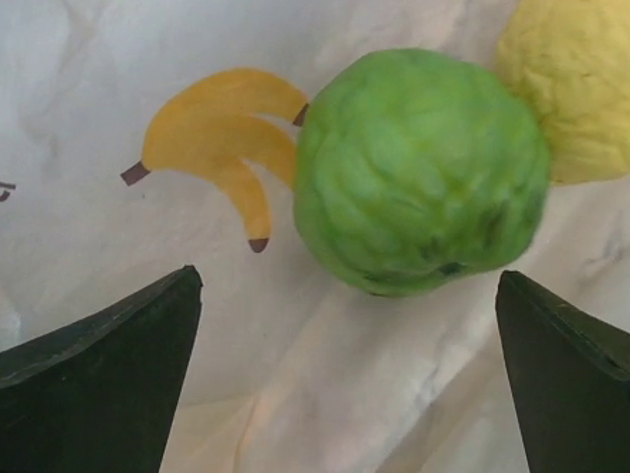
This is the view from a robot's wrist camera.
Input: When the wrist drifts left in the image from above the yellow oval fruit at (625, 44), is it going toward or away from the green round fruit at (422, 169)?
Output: Toward.
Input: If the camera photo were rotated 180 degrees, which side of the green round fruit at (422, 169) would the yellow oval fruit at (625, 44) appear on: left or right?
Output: Left.
